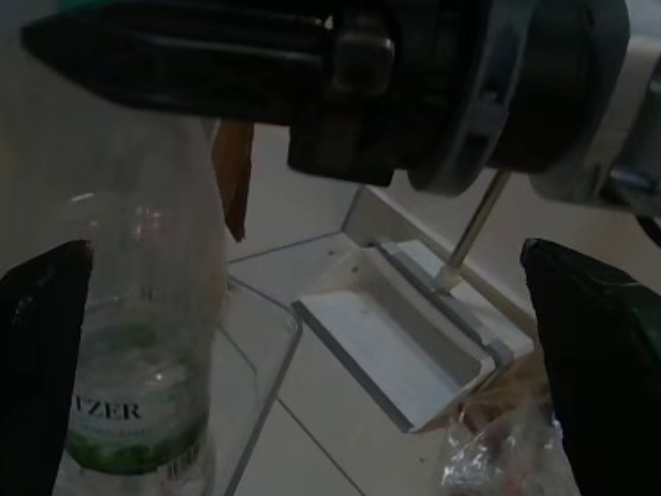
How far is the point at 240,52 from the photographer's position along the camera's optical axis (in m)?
0.12

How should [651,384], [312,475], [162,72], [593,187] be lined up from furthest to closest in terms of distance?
1. [312,475]
2. [593,187]
3. [162,72]
4. [651,384]

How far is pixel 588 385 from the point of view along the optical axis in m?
0.09

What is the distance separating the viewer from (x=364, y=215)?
1.02m

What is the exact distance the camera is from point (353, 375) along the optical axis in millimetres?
880

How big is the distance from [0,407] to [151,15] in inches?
2.72

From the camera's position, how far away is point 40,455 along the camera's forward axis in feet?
0.28

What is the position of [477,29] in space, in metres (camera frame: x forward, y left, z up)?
(0.126, -0.026, 0.039)

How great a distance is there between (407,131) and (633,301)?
0.06 m

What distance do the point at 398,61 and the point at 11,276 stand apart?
0.247 feet

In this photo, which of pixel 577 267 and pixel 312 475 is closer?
pixel 577 267

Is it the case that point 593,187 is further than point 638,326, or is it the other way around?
point 593,187

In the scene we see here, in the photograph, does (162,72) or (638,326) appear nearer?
(638,326)

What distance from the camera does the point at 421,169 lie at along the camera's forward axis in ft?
0.48

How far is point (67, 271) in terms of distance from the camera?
94 mm

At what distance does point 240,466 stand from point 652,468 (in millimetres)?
687

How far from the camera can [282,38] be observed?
0.12m

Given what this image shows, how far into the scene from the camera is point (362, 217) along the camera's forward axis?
102.7cm

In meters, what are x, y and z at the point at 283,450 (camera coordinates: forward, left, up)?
(0.766, 0.050, -0.214)

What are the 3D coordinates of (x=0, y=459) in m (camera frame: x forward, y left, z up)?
(0.073, 0.035, -0.022)

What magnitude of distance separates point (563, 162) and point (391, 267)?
778 millimetres

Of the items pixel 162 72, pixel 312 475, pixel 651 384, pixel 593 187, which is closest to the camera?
pixel 651 384
